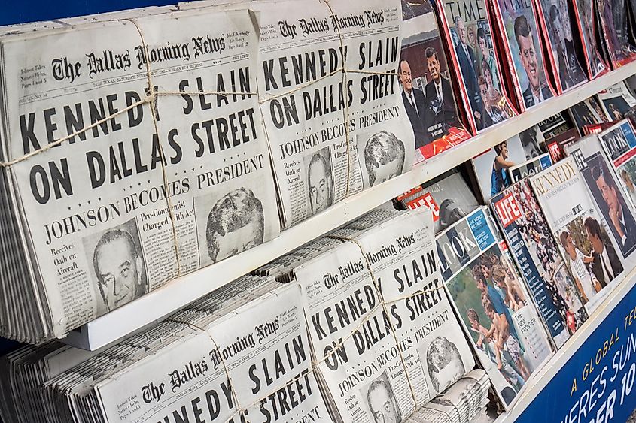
Between the spot at pixel (324, 327) and the magazine cover at (492, 305), the one more in the foreground is the spot at pixel (324, 327).
Relative to the camera, the spot at pixel (151, 345) sits at a depth of 1.31 meters.
From the viewpoint of this photo, the spot at pixel (244, 231) is 1.34 meters away.
Seen from the camera, the spot at pixel (586, 22) lies at a depth of 2.22 meters.
